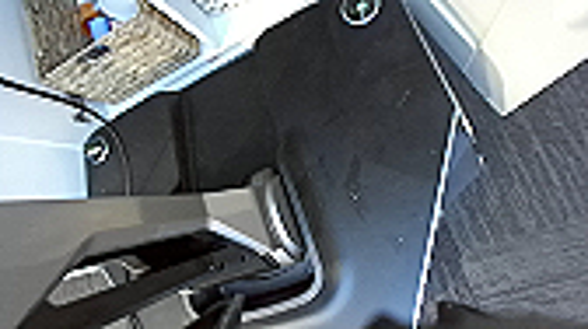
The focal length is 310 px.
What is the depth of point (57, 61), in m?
0.725
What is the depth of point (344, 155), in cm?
41.5
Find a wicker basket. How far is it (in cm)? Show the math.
Location: (99, 71)
Edges: (36, 50), (197, 50)
Size in pixels = 197 − 36 = 161 px
Real size ≈ 37.0 cm
Distance = focal length × real size ÷ size in pixels = 310 × 37.0 ÷ 161 = 71.2 cm
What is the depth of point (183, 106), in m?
0.585
